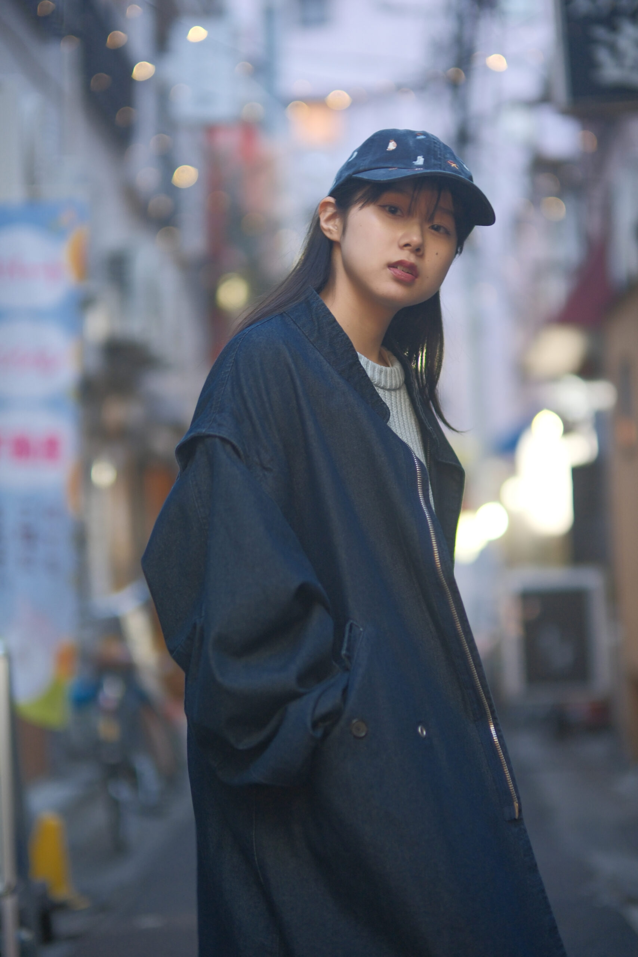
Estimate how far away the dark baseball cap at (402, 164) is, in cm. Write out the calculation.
Endpoints: (331, 185), (495, 218)
True span ≈ 20.8 cm
Span in pixels = √((495 - 331)² + (218 - 185)²) = 167 px
Focal length ≈ 1990 px
Depth = focal length · true span / span in pixels = 1990 · 20.8 / 167 = 247.9 cm
